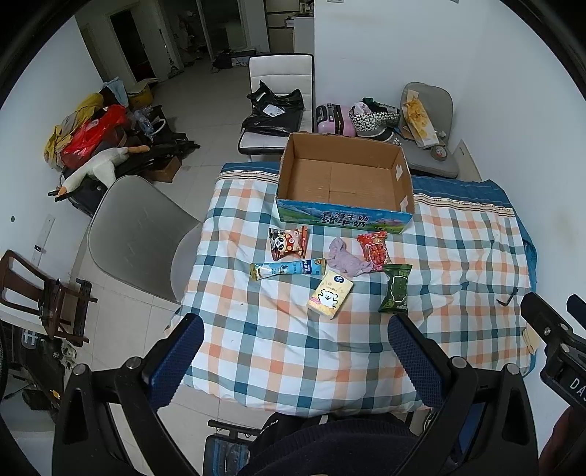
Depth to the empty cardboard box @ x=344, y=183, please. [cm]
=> approximately 66.6 centimeters
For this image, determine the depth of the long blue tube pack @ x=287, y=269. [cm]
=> approximately 53.8 centimeters
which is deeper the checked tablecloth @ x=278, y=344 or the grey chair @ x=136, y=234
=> the grey chair
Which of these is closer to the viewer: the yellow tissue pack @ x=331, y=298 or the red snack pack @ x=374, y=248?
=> the yellow tissue pack
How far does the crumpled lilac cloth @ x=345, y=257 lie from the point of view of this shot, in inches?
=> approximately 21.3 inches
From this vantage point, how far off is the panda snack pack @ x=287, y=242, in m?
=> approximately 0.554 meters
